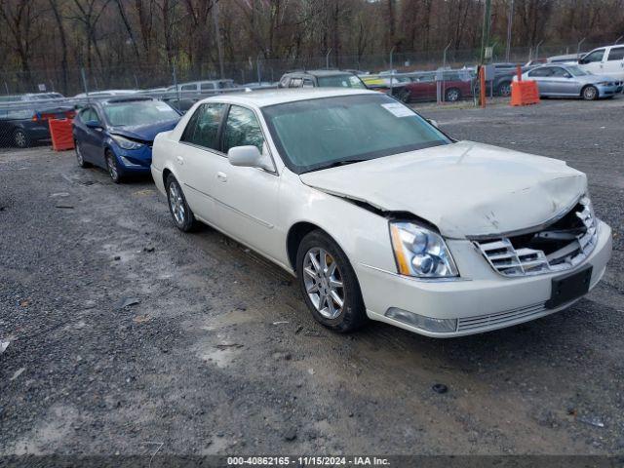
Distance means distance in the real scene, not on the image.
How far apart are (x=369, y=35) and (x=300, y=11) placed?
9948 millimetres

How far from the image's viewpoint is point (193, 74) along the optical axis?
85.5 feet

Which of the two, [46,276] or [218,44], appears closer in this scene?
[46,276]

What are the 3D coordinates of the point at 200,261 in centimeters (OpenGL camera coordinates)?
(-113, -28, -533)

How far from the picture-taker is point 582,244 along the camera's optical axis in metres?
3.23

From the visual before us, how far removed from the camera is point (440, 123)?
15.7 m

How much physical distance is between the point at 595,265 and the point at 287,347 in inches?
80.2

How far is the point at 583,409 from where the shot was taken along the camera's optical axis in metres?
2.78

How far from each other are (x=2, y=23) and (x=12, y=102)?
87.1 feet

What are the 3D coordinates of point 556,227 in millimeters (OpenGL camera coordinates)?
(1502, 39, -3234)

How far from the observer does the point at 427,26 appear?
56469 millimetres

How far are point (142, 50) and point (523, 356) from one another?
149 ft

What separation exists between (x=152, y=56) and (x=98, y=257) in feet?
132

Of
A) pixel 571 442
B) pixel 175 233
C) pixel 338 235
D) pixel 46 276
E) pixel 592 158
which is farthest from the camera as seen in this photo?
pixel 592 158

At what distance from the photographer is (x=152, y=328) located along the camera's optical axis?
400 cm

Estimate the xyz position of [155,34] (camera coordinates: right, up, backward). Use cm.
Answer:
(-1281, 1632, -4306)

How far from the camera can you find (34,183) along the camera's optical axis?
10031 mm

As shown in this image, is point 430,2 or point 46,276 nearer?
point 46,276

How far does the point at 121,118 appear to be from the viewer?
32.7 ft

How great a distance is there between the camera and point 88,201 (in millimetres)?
8359

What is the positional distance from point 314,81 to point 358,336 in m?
12.2

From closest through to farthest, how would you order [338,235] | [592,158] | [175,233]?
[338,235], [175,233], [592,158]

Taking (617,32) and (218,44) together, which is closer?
(218,44)
